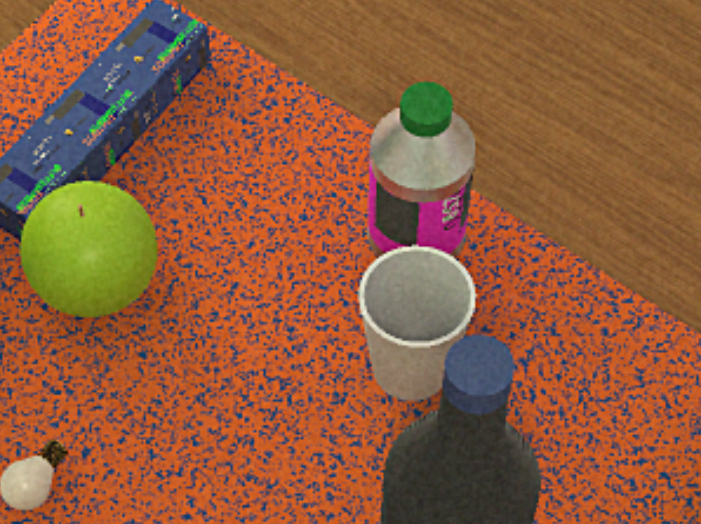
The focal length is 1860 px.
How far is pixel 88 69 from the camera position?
1205 mm

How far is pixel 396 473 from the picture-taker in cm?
88.0

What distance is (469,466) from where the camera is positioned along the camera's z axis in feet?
2.763

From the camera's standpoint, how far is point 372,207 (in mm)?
1138

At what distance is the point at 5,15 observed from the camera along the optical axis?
2141 millimetres

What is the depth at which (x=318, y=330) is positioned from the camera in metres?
1.148
